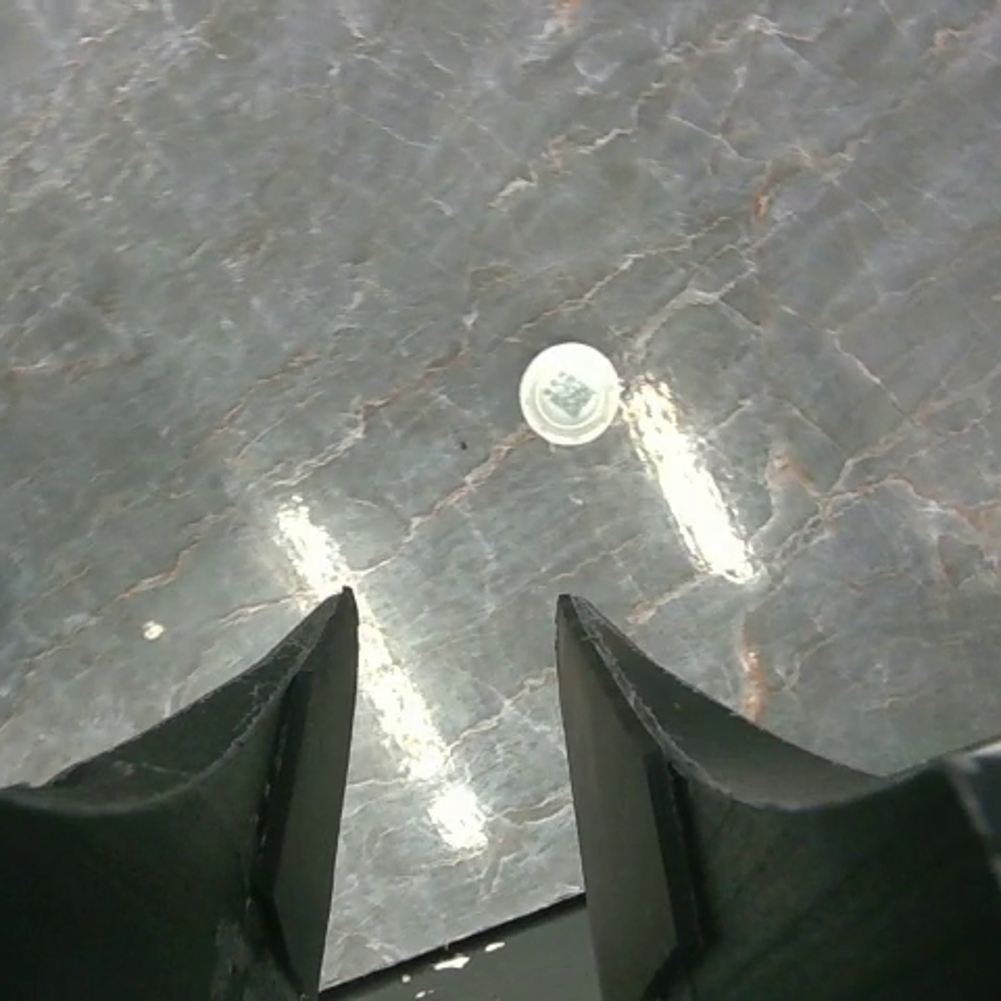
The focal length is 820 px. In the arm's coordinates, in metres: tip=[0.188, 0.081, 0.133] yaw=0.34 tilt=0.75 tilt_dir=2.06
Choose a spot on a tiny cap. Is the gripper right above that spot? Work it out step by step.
Tiny cap: pixel (570, 380)
Spot straight below the gripper: (514, 519)
Offset right in the picture ≈ 0.018 m
Offset up in the picture ≈ 0.045 m
Picture right, in the arm's axes = (cos(yaw), sin(yaw)) = (cos(0.34), sin(0.34)) = (0.943, 0.333)
Picture up, in the arm's axes = (-sin(yaw), cos(yaw)) = (-0.333, 0.943)
Move = offset right · picture right + offset up · picture up = 0.018 · (0.943, 0.333) + 0.045 · (-0.333, 0.943) = (0.002, 0.048) m
Goal = tip + move = (0.188, 0.081) + (0.002, 0.048) = (0.190, 0.129) m
Distance to move = √(0.002² + 0.048²) = 0.048 m
Lined up (within 0.02 m)? 0.048 ≥ 0.02, so no
